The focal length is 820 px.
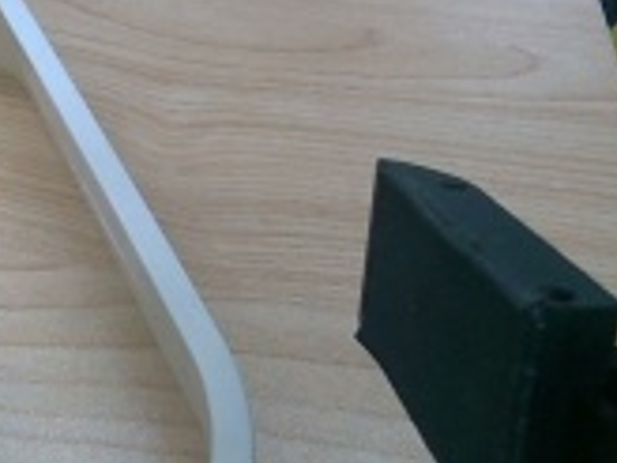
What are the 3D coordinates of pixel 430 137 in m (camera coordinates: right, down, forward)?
(0.029, -0.024, 0.214)

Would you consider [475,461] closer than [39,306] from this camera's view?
Yes

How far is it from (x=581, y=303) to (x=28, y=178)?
0.462 ft

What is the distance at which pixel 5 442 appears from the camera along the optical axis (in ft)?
0.48

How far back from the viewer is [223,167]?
19.7 centimetres

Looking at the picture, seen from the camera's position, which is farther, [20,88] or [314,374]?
[20,88]

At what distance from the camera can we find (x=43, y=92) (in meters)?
0.17

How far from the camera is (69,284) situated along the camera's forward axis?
0.17 metres

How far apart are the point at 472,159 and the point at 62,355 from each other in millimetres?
110

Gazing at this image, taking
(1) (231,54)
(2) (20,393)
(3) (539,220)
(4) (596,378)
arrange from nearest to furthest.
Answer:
1. (4) (596,378)
2. (2) (20,393)
3. (3) (539,220)
4. (1) (231,54)

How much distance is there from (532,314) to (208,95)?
0.15m

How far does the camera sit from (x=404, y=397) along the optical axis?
9.9cm

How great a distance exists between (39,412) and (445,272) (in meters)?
0.10

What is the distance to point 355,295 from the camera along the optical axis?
181 millimetres

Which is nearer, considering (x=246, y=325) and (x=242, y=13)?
(x=246, y=325)

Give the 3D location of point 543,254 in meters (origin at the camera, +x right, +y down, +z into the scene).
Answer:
(0.021, 0.002, 0.085)

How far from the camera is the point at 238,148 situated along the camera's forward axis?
202 mm

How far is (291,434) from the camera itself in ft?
0.52

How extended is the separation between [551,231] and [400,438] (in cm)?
6.5

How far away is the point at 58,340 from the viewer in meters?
0.16

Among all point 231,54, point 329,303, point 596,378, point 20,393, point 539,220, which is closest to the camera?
point 596,378

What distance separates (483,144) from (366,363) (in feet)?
0.23

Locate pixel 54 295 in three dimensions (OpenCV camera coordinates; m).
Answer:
(-0.053, 0.014, 0.167)
